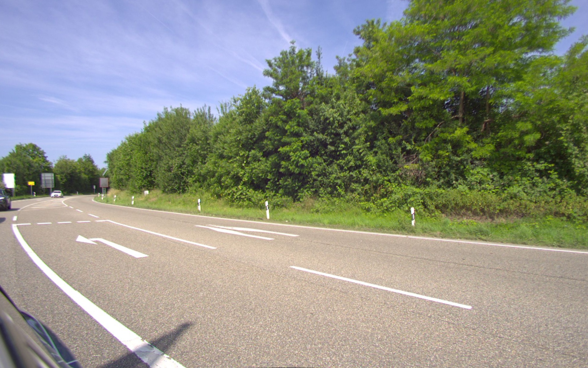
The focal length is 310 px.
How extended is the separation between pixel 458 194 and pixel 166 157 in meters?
28.1

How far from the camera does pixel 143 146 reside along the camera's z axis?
3770cm

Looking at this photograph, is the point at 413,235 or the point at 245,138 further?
the point at 245,138

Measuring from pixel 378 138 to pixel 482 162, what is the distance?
16.6 feet

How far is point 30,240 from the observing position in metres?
9.00

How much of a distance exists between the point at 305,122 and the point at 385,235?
985cm

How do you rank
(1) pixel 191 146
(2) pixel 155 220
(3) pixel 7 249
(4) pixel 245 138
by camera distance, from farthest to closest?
(1) pixel 191 146 > (4) pixel 245 138 > (2) pixel 155 220 > (3) pixel 7 249

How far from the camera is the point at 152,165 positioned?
37713 millimetres

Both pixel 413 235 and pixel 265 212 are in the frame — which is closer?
pixel 413 235

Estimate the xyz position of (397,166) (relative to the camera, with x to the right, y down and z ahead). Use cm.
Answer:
(549, -83, 1555)

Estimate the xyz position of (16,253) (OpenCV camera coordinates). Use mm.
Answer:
(-6355, 1595, 7124)

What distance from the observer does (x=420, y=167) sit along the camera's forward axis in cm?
1451

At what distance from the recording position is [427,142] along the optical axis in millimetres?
14715

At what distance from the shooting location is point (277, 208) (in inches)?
771

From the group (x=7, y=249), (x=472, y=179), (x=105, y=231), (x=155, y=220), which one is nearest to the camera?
(x=7, y=249)

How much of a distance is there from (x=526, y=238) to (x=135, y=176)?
4105 cm

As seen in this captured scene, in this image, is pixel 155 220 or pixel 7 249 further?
pixel 155 220

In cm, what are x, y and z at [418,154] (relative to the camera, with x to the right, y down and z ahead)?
(631, -137, 1494)

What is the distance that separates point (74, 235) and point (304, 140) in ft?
38.9

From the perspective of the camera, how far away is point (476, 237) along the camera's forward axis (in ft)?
32.5

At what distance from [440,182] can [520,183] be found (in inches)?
117

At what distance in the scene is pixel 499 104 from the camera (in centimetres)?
1601

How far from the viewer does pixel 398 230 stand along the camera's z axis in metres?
11.8
